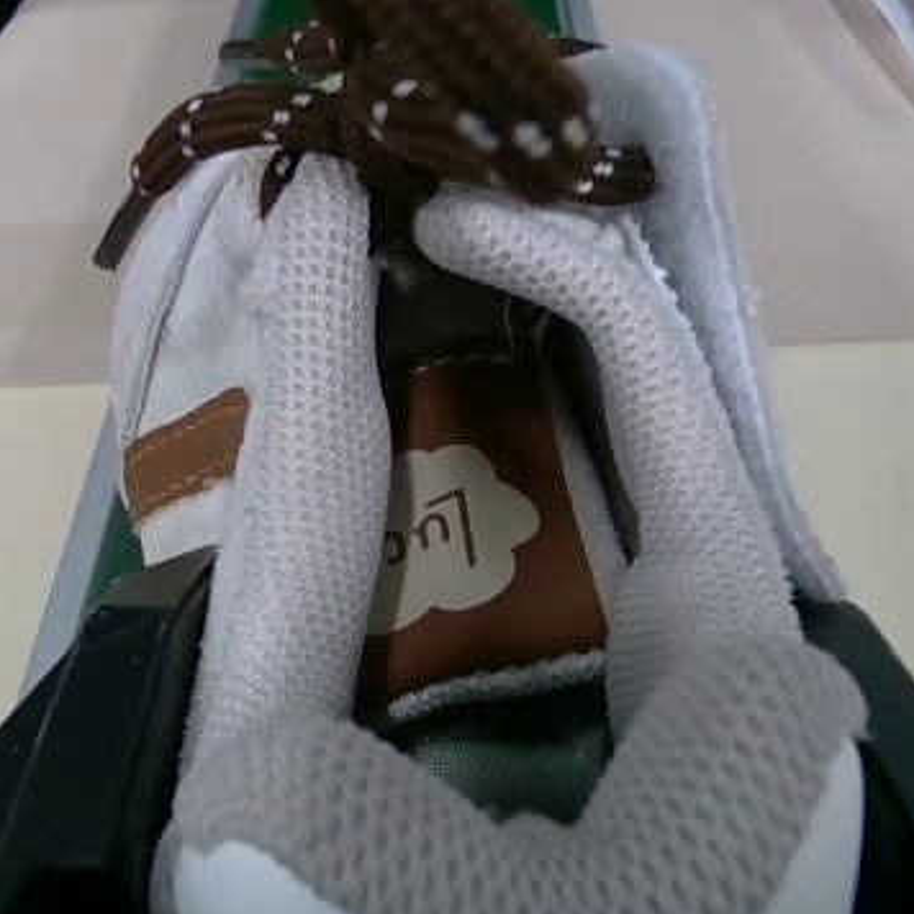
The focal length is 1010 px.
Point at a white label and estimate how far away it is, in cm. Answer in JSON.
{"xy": [460, 525], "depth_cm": 8.4}
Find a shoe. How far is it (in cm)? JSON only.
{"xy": [599, 851], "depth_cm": 5.6}
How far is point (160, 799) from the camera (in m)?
0.062
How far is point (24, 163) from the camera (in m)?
0.366
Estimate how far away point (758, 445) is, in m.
0.079
